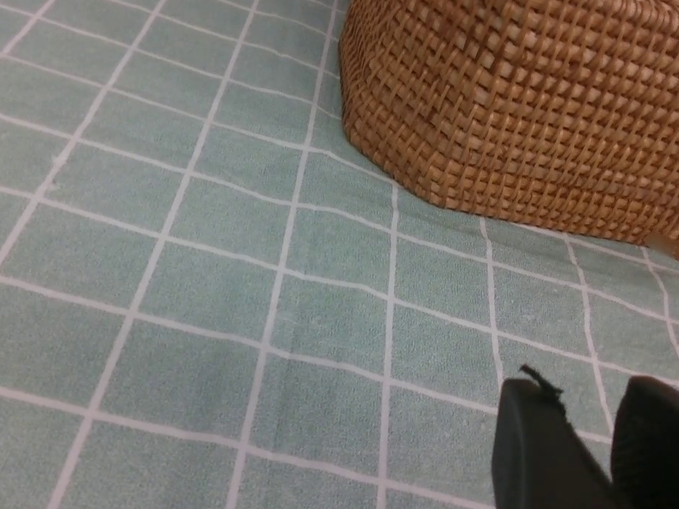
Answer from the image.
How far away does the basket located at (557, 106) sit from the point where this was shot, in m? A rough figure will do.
About 0.29 meters.
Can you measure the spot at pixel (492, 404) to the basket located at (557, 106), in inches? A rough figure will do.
About 5 inches.
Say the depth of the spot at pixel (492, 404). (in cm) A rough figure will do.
About 25 centimeters.
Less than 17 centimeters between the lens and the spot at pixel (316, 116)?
No.
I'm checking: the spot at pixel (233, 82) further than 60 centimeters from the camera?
No.
